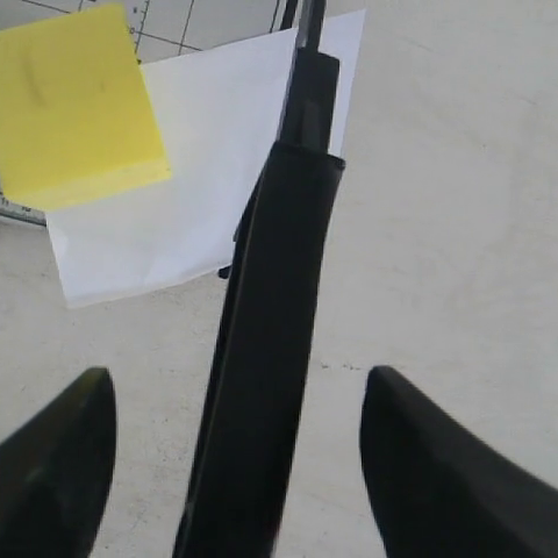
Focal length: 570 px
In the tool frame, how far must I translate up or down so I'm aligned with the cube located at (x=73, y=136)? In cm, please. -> up by 3.8 centimeters
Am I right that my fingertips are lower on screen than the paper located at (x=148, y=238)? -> yes
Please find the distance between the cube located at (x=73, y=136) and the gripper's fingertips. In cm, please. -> 13.5 centimeters
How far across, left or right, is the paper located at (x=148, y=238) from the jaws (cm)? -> left by 4.3 centimeters
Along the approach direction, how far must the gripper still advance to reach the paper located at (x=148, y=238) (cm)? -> 15.8 centimeters
